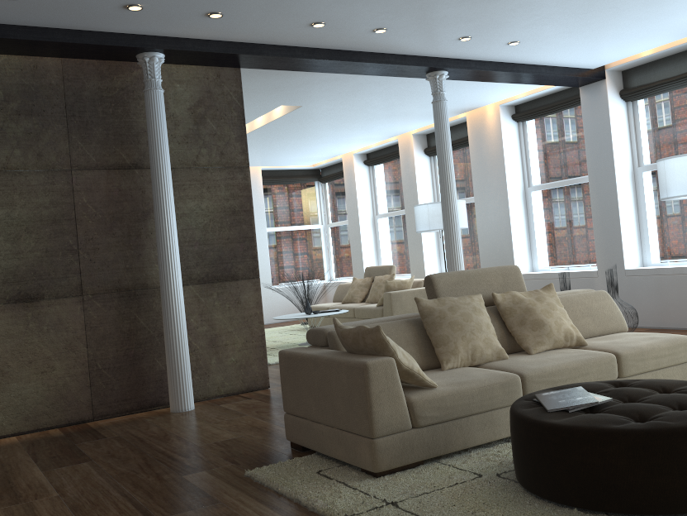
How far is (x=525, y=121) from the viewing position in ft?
33.2

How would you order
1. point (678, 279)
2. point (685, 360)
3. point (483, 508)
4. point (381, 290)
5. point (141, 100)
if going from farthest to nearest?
point (381, 290) > point (678, 279) > point (141, 100) > point (685, 360) > point (483, 508)

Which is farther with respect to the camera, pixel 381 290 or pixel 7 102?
pixel 381 290

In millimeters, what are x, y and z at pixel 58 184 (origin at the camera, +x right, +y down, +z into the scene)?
(-2250, -577, 5777)

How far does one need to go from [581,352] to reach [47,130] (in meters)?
4.30

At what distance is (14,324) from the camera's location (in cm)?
557

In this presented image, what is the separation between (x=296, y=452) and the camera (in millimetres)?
4271

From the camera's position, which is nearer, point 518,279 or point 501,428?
point 501,428

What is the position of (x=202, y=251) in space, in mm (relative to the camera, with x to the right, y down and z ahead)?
(-1220, -54, 6353)

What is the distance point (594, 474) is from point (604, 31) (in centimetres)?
522

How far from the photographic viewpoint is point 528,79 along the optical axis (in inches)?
321

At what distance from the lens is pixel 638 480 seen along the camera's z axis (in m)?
2.74

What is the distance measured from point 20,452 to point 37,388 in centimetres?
75

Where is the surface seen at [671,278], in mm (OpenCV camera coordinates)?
(3565, 219, 7945)

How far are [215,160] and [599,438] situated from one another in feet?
14.7

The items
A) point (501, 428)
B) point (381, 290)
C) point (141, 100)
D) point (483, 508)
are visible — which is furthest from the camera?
point (381, 290)

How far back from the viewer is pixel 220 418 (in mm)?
5457

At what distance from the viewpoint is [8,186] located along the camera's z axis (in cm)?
560

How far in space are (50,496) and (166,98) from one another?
140 inches

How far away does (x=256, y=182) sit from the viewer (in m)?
14.0

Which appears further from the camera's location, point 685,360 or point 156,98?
point 156,98

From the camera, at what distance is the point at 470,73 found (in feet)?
24.9

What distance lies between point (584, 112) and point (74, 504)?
727 centimetres
